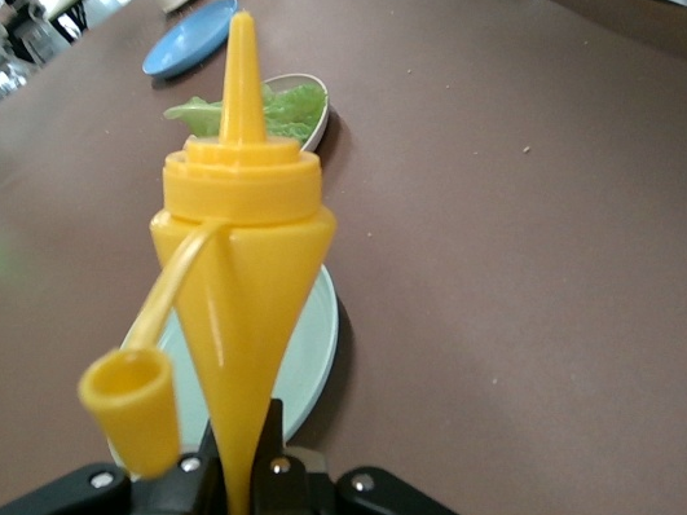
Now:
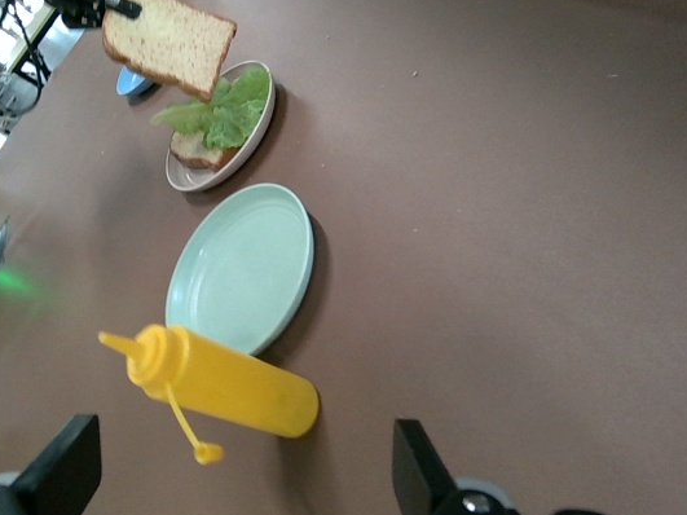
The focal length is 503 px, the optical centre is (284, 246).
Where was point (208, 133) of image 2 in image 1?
hidden
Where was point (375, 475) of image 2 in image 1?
out of view
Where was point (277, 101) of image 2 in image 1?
[327, 132]
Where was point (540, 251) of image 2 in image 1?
out of view
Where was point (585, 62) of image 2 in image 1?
out of view
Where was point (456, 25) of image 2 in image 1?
[597, 100]
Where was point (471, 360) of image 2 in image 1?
out of view
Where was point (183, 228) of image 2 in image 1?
hidden
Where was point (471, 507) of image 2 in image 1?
on the gripper
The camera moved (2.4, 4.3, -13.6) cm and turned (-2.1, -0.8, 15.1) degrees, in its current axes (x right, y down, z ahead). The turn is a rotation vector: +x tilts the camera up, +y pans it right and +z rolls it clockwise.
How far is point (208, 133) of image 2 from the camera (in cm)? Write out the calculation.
Match in image 1: hidden, so can't triangulate
Estimated depth ≈ 65.0 cm
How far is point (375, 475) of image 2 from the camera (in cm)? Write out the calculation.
Match in image 1: out of view, so can't triangulate
Estimated depth ≈ 33.5 cm
